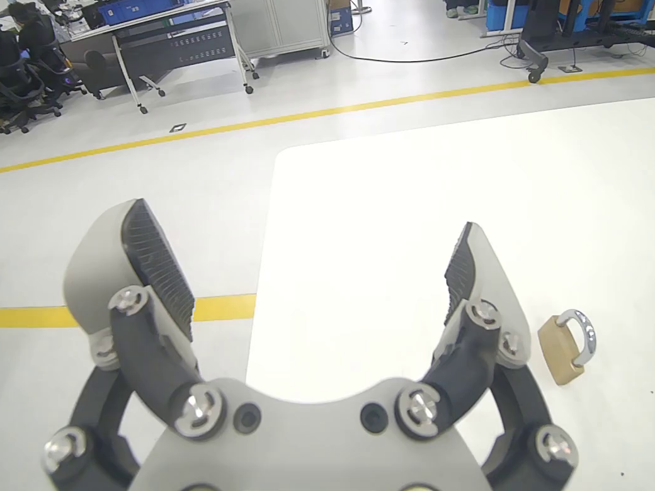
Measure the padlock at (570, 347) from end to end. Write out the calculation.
Actual size ≈ 4.3 cm
Opposite edges: (557, 316), (581, 373)
Size in the image = sqrt((581 - 557)^2 + (373 - 316)^2) = 62 px
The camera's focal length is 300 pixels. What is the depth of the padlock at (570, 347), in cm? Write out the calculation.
Distance = focal length * actual size / size in the image = 300 * 4.3 / 62 = 20.8 cm
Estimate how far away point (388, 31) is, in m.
3.218
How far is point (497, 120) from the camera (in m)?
0.486
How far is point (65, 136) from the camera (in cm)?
274.3
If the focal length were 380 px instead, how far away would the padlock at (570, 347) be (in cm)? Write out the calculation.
Distance = focal length * actual size / size in the image = 380 * 4.3 / 62 = 26.4 cm
